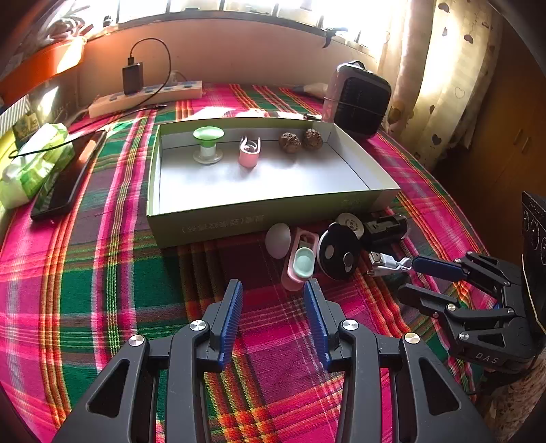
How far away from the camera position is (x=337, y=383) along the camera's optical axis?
0.353ft

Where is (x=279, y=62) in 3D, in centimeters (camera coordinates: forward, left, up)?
(44.0, -1.8, 46.7)

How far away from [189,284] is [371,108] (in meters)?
0.370

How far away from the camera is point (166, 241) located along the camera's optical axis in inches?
5.35

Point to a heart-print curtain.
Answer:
(440, 79)

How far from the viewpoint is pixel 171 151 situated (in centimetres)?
21.3

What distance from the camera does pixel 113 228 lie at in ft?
0.467

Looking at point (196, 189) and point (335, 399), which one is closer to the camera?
point (335, 399)

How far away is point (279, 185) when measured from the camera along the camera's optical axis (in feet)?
0.689

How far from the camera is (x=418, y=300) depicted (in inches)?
5.03

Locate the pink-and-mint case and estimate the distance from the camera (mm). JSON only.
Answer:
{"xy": [300, 262], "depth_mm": 135}

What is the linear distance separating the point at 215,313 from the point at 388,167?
344 millimetres

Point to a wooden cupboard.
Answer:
[511,130]

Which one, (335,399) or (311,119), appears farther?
(311,119)

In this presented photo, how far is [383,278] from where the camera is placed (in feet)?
0.546

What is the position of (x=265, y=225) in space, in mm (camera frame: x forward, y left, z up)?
(162, 6, 5)

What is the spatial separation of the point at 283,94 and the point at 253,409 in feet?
1.887

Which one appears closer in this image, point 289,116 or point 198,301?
point 198,301

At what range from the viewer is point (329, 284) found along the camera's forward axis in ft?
0.505

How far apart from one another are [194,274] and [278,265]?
0.062 metres
